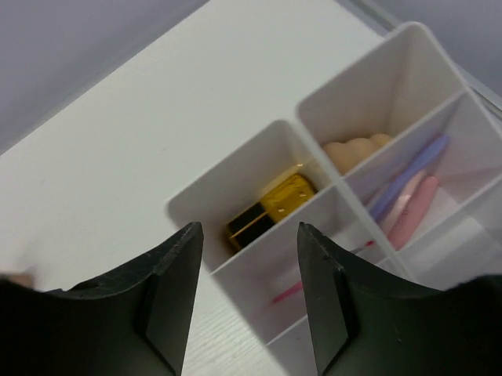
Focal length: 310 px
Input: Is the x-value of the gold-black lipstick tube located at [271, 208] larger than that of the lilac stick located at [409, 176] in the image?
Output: no
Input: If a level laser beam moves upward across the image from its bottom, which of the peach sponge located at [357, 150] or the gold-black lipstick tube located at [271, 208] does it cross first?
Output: the gold-black lipstick tube
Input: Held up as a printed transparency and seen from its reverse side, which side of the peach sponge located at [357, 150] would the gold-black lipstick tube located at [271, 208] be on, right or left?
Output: right
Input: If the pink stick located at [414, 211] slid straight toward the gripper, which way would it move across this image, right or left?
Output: left
